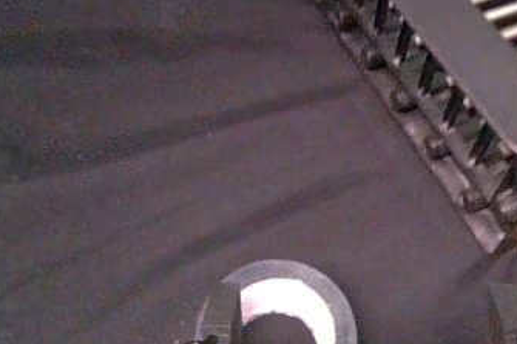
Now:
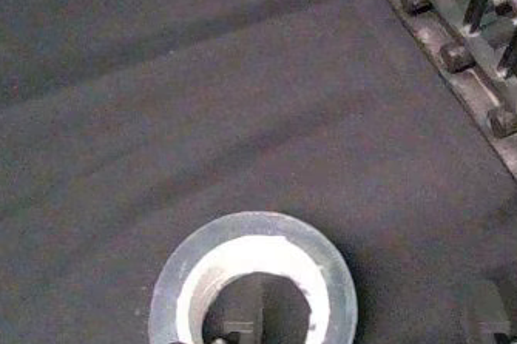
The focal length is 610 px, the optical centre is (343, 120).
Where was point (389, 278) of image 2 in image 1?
[381, 321]
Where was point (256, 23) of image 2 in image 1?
[276, 114]
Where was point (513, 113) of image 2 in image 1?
[480, 193]
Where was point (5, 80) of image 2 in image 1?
[70, 150]
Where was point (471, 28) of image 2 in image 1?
[448, 125]
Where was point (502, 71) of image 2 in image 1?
[471, 160]
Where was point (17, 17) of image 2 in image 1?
[80, 99]
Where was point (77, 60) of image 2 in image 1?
[130, 137]
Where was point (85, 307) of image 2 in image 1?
[135, 337]
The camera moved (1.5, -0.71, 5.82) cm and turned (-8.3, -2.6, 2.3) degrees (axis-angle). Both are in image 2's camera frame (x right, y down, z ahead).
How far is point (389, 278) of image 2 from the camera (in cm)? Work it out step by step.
Same point in image 1: (381, 321)
Lens distortion: small
With the camera's turn undone = (381, 321) rotated by (8.3, 2.6, -2.3) degrees = (413, 225)
Shift in y = 225 - 278 = -53 px
Pixels from centre = 225 - 120 = 105 px
Depth = (focal length * move down - pixels from centre * move ahead) / shift = (610 * (-0.71) - 105 * 5.82) / (-53) = (-433.1 - 611.1) / (-53) = -1044.2 / (-53) = 19.7 cm
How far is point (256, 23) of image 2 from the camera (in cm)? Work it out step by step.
Same point in image 1: (276, 114)
Lens distortion: small
With the camera's turn undone = (276, 114) rotated by (8.3, 2.6, -2.3) degrees = (301, 27)
Shift in x = 301 - 256 = 45 px
Pixels from centre = 301 - 343 = -42 px
Depth = (focal length * move right - pixels from centre * move ahead) / shift = (610 * 1.5 - (-42) * 5.82) / 45 = (915 - (-244.44)) / 45 = 1159.44 / 45 = 25.8 cm
